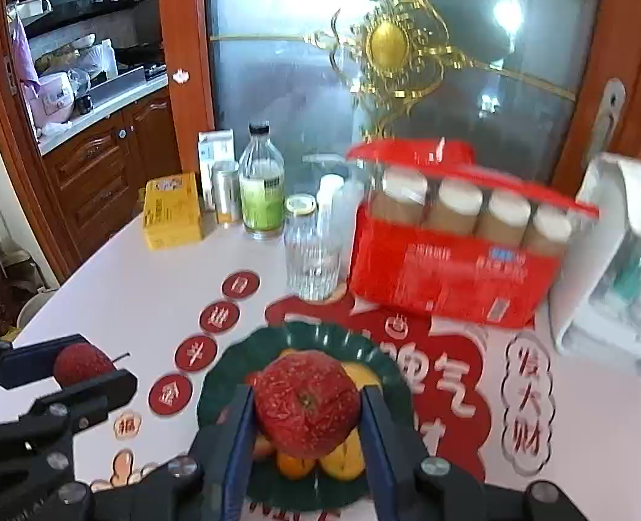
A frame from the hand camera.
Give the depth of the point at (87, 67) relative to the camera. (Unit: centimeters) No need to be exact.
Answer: 122 centimeters
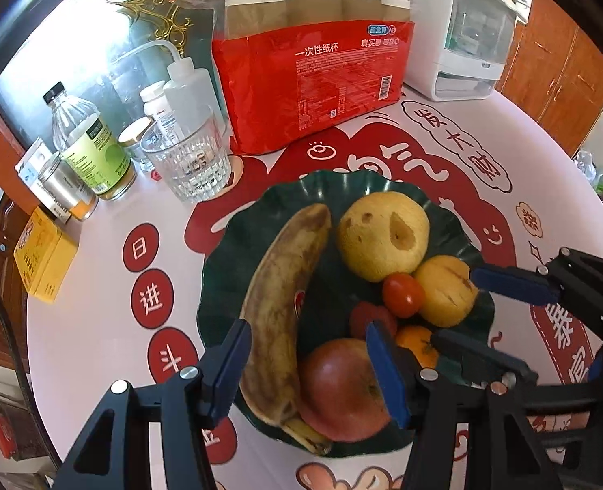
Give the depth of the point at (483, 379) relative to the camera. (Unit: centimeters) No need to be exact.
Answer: 8 centimeters
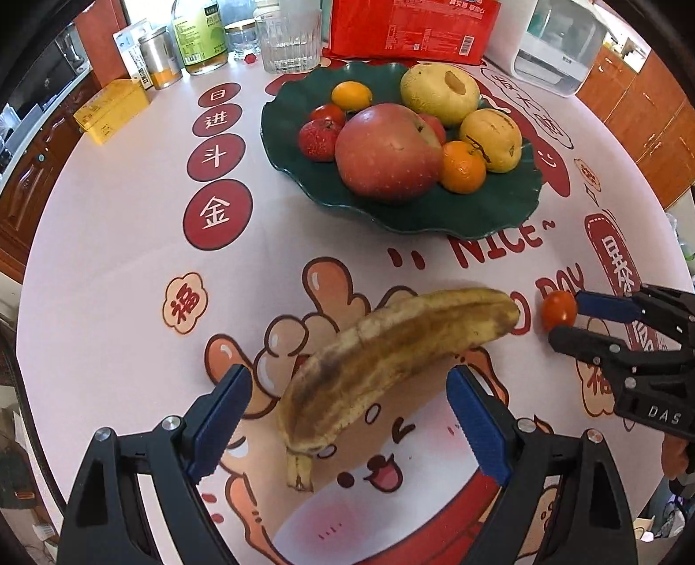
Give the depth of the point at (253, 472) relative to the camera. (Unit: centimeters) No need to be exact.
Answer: 11 centimeters
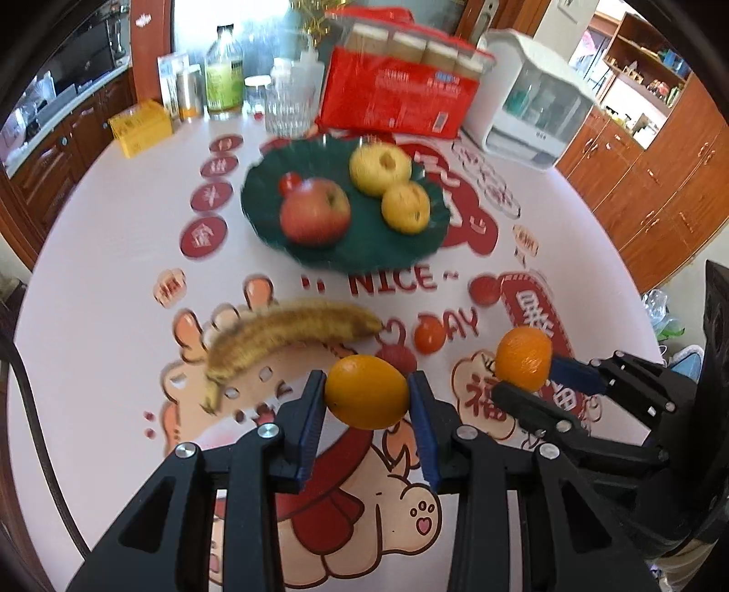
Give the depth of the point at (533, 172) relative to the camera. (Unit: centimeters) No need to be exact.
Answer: 53 centimeters
